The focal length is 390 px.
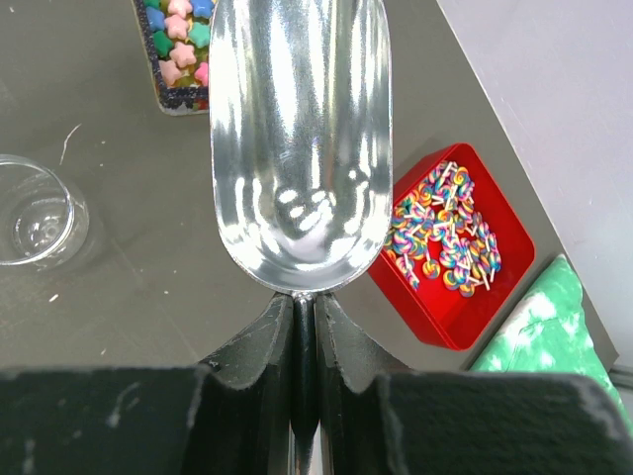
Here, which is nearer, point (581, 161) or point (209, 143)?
point (209, 143)

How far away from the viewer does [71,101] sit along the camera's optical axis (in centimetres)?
34.5

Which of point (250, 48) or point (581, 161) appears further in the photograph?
point (581, 161)

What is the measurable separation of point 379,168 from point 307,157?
0.078 feet

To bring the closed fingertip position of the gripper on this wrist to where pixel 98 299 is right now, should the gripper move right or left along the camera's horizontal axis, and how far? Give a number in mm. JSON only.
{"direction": "left", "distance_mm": 189}

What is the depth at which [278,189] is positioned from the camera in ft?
0.401

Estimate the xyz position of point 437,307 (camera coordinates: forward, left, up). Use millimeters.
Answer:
(487, -153, -84)

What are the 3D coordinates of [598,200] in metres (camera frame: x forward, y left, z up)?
(0.525, -0.387, 0.055)

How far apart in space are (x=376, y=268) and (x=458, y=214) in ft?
0.509

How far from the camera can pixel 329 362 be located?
8.2 cm

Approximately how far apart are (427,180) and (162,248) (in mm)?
313

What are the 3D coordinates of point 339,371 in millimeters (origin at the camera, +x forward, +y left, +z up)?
(72, -4, -24)

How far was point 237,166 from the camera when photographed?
123mm

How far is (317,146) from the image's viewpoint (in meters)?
0.119

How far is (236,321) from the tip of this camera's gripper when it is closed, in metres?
0.257

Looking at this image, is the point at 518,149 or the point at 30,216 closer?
the point at 30,216

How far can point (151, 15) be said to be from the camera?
0.362 metres

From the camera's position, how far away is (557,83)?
48.3cm

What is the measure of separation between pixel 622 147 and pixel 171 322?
0.554 meters

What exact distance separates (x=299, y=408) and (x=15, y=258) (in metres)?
0.322

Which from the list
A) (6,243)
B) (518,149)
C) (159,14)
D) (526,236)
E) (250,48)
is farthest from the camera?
(518,149)

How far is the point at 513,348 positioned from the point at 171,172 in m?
0.466

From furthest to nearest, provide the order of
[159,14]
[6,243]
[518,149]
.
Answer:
[518,149] → [159,14] → [6,243]

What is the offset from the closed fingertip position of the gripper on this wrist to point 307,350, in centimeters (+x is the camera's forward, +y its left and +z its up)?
(-3.5, -0.1, -1.2)

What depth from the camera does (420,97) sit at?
512 mm

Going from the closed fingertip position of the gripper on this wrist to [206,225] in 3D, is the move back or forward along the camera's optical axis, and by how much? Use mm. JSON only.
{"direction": "forward", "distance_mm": 235}

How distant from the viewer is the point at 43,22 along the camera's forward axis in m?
0.341
